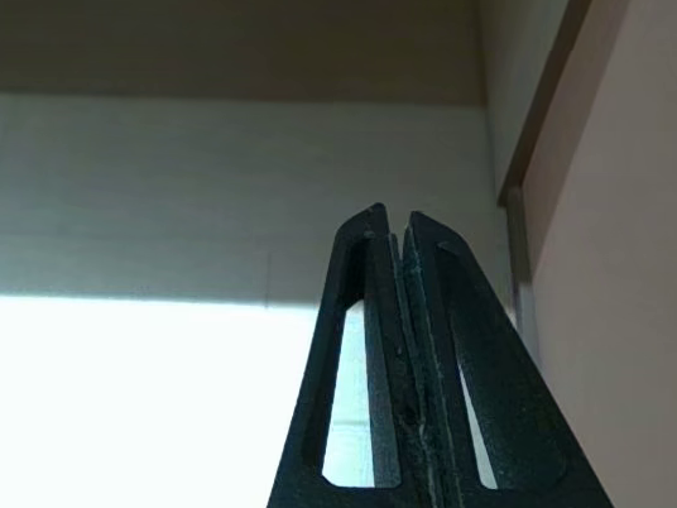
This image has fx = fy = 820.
[request] Depth to point (192, 111), please. Measure in inches. Leave out the unit.
[reply] 37.1
[request] From this vantage point, how far off is point (628, 128), in inches? Leave out the unit.
[reply] 21.8
[request] What distance is point (536, 82) from the camera at, in inches? Leave out the unit.
[reply] 28.6
[request] Tell me the distance from the viewpoint to point (231, 34). Measure in inches. Leave out the unit.
[reply] 39.3
